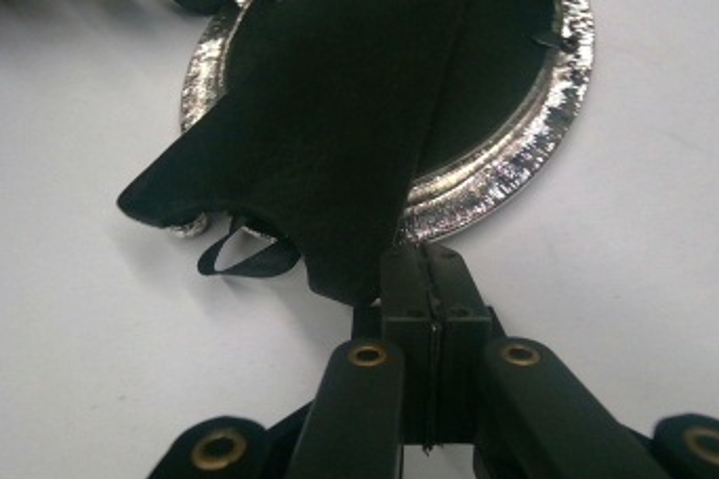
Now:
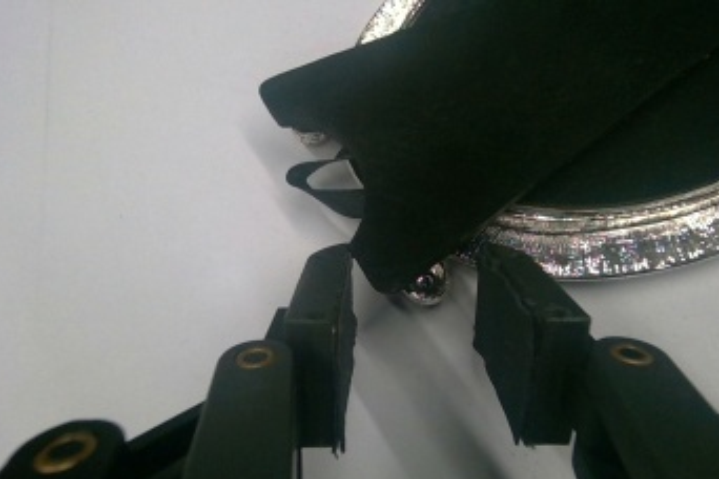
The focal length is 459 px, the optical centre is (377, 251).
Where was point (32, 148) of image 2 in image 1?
out of view
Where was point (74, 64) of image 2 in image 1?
out of view
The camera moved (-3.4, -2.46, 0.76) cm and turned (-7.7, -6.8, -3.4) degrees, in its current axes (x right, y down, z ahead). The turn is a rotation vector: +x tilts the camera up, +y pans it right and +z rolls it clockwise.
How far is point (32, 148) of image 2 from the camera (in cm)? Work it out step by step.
In image 1: out of view, so can't triangulate
Depth: about 14.4 cm
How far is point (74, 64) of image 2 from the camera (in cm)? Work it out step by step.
In image 1: out of view, so can't triangulate
Depth: about 15.6 cm
